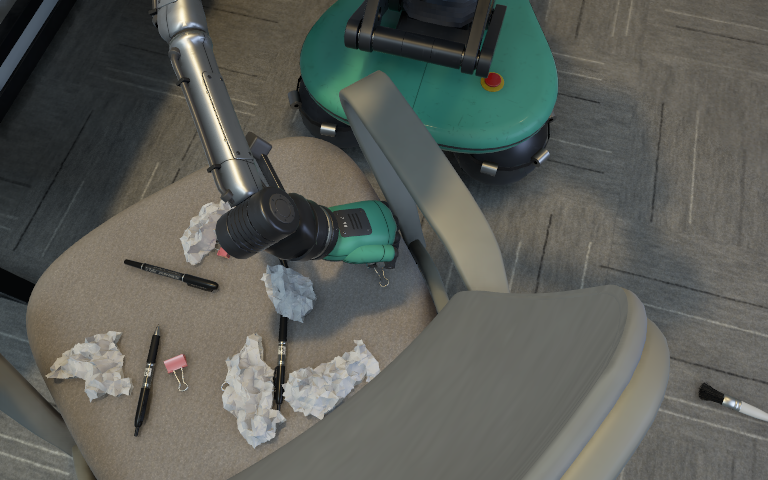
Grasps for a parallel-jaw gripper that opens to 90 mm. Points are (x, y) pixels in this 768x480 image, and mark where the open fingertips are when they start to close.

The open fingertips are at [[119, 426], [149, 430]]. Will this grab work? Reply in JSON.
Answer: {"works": false, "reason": "off_balance"}

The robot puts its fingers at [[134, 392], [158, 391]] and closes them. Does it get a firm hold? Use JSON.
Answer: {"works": true}

